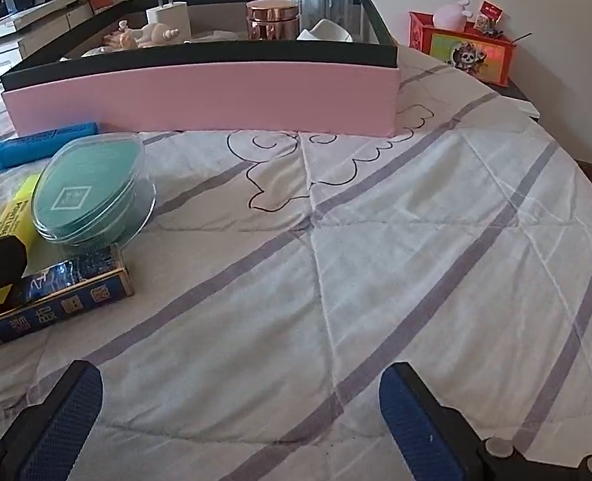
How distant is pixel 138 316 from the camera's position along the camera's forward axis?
14.4 cm

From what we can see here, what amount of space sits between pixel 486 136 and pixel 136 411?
0.840ft

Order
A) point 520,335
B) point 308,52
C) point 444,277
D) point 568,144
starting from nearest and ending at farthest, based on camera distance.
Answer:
point 520,335
point 444,277
point 308,52
point 568,144

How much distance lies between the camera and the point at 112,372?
0.125 meters

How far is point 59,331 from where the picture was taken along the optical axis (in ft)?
0.446

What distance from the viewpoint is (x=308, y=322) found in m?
0.143

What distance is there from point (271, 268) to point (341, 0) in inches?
10.29

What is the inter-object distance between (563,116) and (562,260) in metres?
1.669

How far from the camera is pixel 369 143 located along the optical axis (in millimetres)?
232

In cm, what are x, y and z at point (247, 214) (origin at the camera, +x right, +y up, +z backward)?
(-2.2, 1.2, -18.7)

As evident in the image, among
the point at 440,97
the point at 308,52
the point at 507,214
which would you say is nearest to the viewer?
the point at 507,214

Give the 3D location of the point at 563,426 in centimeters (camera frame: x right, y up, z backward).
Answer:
(9.8, -6.2, -10.7)

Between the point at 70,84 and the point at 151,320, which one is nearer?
the point at 151,320

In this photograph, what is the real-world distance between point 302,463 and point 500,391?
7.2 cm

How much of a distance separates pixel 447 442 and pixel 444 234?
11.4 cm

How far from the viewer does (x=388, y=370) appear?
0.363 feet

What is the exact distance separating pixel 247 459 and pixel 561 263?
162mm

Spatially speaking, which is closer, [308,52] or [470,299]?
[470,299]

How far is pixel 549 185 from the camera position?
20.7 cm

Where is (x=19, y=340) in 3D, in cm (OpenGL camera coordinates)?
(-11.1, -4.0, -13.1)

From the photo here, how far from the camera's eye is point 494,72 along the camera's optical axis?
3.646ft

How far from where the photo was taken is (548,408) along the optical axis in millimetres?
113

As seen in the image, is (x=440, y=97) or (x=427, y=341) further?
(x=440, y=97)
